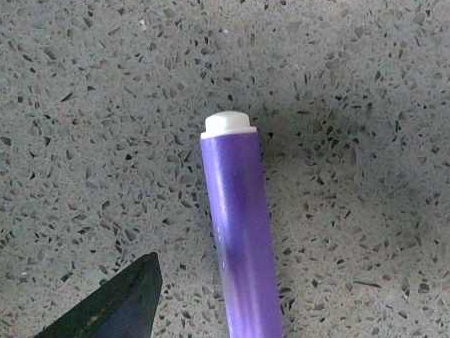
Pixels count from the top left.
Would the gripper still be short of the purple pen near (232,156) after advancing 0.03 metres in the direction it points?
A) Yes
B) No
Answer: B)
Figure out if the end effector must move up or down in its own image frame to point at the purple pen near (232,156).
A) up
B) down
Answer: A)
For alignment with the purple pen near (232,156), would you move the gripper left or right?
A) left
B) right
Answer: A)
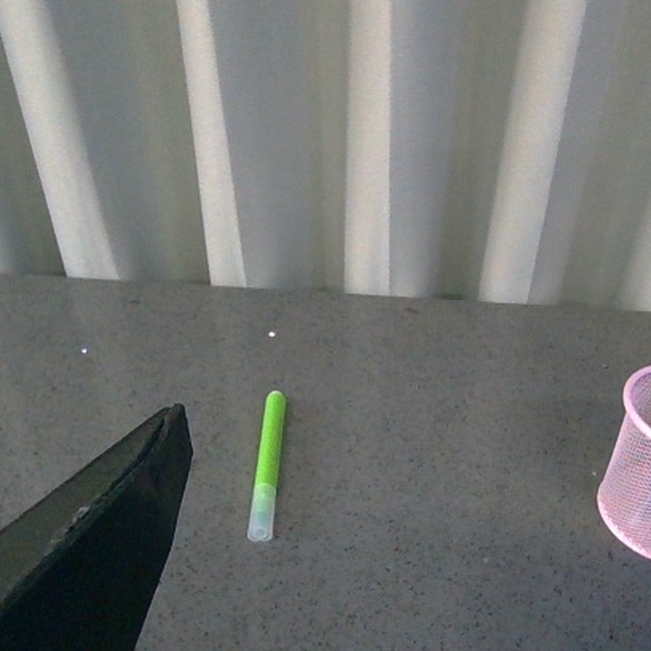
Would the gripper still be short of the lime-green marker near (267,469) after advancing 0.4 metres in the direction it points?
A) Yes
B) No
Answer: B)
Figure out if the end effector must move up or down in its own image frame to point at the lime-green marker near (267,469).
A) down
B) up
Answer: A)
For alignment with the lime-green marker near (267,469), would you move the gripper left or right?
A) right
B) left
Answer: B)
